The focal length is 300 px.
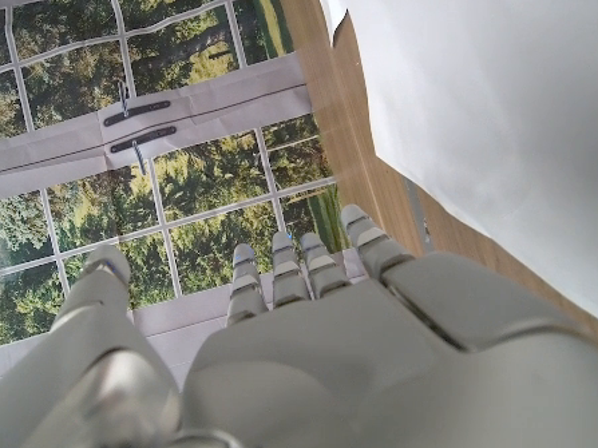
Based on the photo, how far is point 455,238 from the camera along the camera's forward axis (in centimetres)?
23.1

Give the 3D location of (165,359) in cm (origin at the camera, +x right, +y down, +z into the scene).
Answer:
(-23.2, 21.5, 48.1)

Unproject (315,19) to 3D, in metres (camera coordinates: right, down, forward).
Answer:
(0.016, -0.227, 0.370)

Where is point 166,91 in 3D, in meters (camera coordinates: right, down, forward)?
(-0.233, -0.214, 0.492)

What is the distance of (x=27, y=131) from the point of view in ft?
1.498

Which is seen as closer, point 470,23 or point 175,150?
point 470,23

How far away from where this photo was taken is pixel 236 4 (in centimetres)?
51.5

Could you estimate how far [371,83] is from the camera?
0.903ft

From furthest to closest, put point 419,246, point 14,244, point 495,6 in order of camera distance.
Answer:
point 14,244
point 419,246
point 495,6

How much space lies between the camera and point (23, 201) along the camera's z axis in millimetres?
447

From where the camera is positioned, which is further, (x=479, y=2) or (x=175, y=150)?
(x=175, y=150)

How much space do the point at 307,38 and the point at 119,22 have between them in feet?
1.151

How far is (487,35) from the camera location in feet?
0.459

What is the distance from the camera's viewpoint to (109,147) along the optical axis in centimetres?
47.6

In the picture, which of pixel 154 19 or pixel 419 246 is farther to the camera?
pixel 154 19

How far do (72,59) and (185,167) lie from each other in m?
0.274

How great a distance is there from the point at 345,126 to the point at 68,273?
501 mm

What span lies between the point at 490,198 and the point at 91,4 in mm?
676

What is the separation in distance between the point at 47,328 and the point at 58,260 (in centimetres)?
11.4

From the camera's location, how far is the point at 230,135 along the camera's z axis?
50.5 centimetres

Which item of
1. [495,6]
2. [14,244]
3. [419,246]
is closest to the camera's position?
[495,6]

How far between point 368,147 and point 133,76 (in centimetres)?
42.7

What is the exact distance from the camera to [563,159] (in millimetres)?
130
